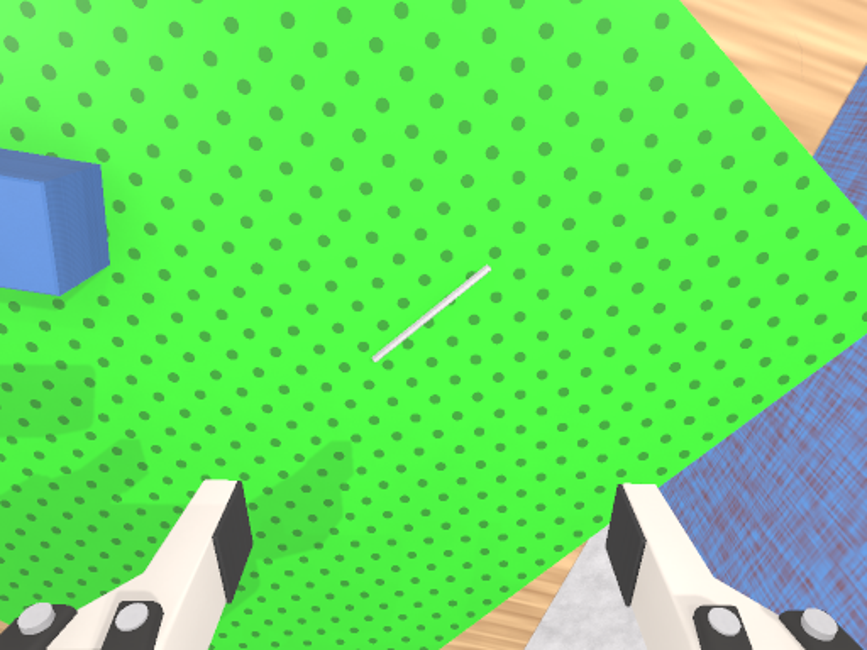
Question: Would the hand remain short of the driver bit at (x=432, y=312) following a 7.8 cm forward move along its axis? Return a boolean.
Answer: True

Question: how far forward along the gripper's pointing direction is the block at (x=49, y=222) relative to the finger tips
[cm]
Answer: About 8.8 cm along the axis.

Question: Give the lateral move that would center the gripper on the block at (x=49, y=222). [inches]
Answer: Roughly 5.0 in left.

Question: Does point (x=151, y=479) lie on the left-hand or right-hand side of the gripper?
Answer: Left, as far as I can tell.

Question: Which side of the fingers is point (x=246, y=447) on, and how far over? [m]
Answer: Something like 0.088 m left.

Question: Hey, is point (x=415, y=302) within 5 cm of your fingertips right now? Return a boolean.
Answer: False

